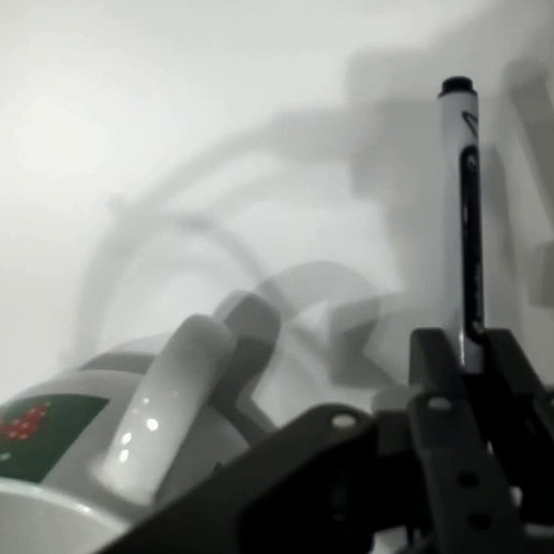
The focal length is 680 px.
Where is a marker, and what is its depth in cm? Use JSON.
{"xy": [456, 99], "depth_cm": 15.1}
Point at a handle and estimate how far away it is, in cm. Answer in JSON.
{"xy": [192, 360], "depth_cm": 18.2}
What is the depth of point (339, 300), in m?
0.236
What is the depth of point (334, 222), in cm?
22.5
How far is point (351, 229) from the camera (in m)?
0.226
